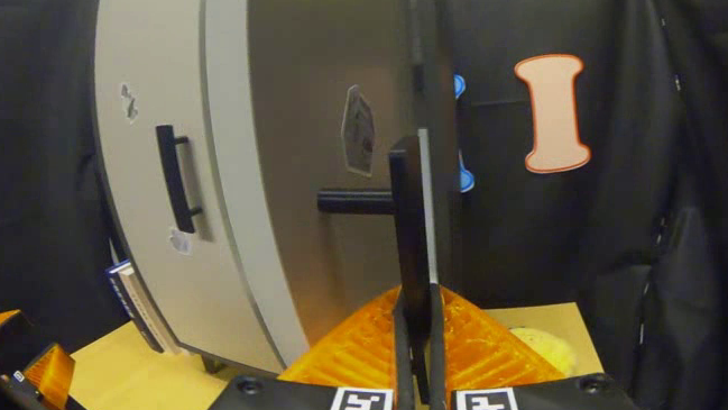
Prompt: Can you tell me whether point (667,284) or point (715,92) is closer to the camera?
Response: Point (715,92).

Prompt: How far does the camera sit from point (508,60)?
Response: About 0.750 meters.

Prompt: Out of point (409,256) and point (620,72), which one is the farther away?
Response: Point (620,72).

